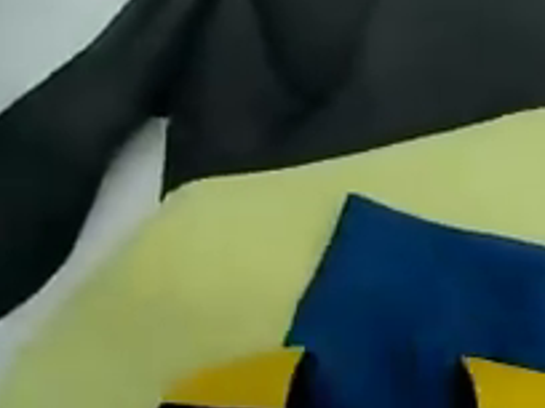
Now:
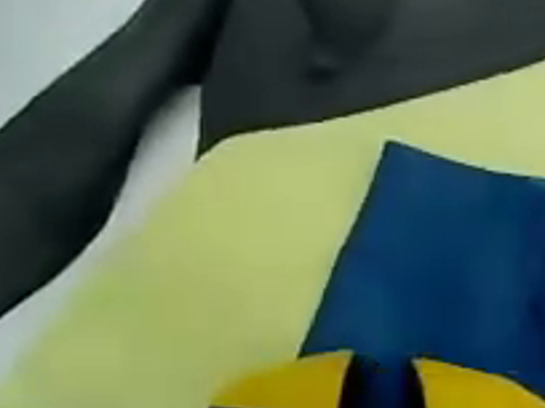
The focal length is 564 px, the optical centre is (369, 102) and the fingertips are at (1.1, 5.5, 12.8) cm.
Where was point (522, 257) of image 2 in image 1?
[480, 315]
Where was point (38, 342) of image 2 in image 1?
[7, 369]
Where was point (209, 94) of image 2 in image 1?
[175, 130]
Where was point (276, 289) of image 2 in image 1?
[238, 334]
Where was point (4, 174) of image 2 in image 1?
out of view
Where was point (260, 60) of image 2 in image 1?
[225, 99]
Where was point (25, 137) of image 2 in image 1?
out of view
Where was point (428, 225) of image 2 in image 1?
[388, 281]
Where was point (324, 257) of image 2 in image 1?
[284, 309]
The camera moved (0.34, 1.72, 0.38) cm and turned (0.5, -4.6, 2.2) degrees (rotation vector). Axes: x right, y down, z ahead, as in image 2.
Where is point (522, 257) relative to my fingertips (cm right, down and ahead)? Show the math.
Match in image 1: (480, 315)
Lens distortion: too large to triangulate
Depth by eye: about 13.4 cm
Right of the camera: about 3.8 cm
Down from the camera: about 3.9 cm
From the fingertips = (right, down, depth) - fingertips = (3.8, 3.9, 13.4) - (1.1, 5.5, 12.8) = (2.7, -1.6, 0.6) cm
Between the fingers? maybe
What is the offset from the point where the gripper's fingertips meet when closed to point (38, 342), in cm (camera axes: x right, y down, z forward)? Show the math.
Match in image 1: (7, 369)
Lens distortion: too large to triangulate
Depth by eye: about 16.1 cm
Right of the camera: about -11.7 cm
Down from the camera: about 8.5 cm
From the fingertips = (right, down, depth) - fingertips = (-11.7, 8.5, 16.1) - (1.1, 5.5, 12.8) = (-12.8, 3.0, 3.3) cm
Between the fingers? no
